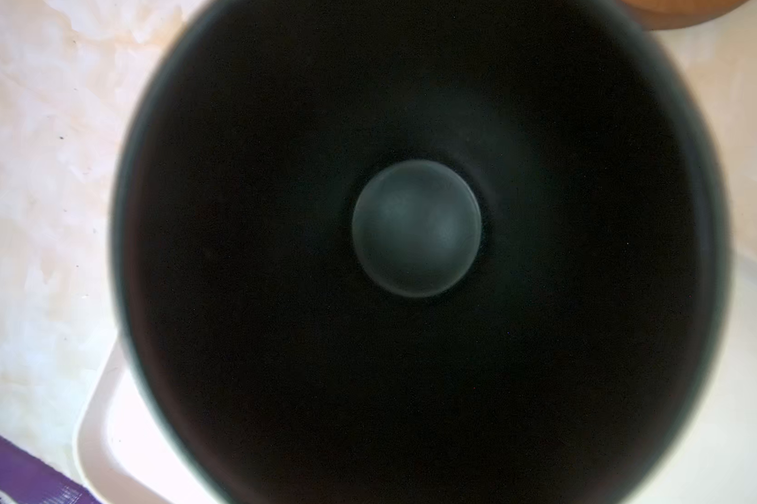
the black cup separation from fingertips: 1 inch
